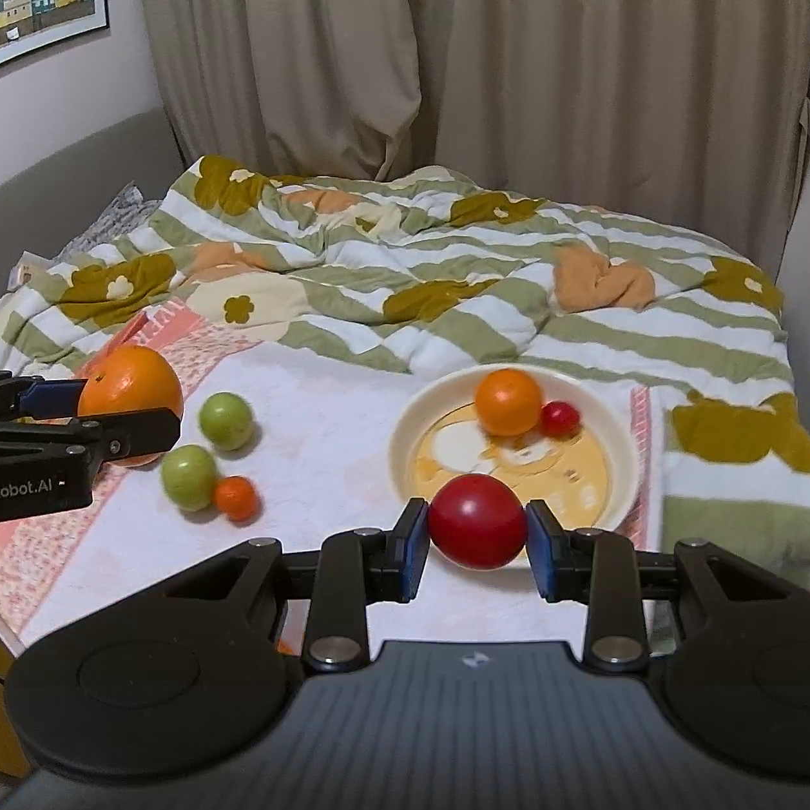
How wide is the red tomato at pixel 475,519 from the gripper's point of view?
29 millimetres
From the camera, how far is the red tomato at pixel 475,519?
132 millimetres
Find the depth of the cream-and-yellow cartoon plate.
388 millimetres
